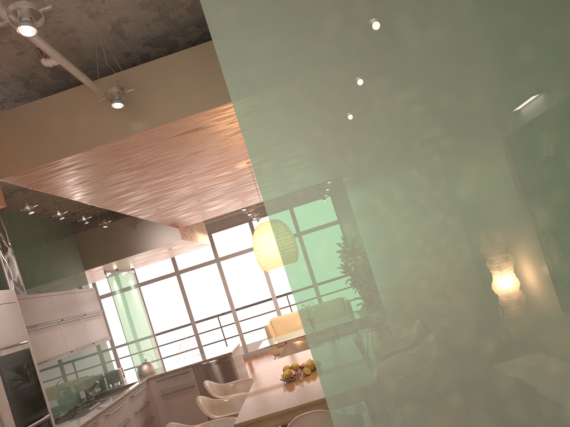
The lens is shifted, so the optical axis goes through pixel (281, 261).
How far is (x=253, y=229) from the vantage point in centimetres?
1168

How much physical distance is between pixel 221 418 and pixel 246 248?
25.7 ft

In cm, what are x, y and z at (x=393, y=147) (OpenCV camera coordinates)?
(43, -44, 189)

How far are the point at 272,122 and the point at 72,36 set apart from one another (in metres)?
1.71

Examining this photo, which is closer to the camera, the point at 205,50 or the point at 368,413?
the point at 368,413

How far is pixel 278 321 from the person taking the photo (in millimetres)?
10414

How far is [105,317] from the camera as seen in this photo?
11.9m

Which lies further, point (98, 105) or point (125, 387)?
point (125, 387)

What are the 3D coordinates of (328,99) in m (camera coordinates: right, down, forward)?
(0.18, -0.63, 1.91)

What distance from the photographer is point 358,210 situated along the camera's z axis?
1900 mm

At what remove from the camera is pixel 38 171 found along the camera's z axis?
3140 mm

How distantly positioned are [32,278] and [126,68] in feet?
11.7

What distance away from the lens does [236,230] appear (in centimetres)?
1172

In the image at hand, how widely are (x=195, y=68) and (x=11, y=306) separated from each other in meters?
2.68

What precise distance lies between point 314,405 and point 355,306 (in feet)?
5.47

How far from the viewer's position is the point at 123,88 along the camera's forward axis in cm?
284

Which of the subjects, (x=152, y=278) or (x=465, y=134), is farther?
(x=152, y=278)

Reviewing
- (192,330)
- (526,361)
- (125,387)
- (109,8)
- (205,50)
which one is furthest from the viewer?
(192,330)

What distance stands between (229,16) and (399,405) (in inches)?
65.0

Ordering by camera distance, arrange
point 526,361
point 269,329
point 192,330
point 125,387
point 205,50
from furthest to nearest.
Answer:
point 192,330
point 269,329
point 125,387
point 205,50
point 526,361

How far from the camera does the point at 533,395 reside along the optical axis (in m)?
1.86

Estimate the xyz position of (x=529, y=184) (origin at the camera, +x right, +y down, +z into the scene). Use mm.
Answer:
(942, -290, 1864)

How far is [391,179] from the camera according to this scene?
189 centimetres
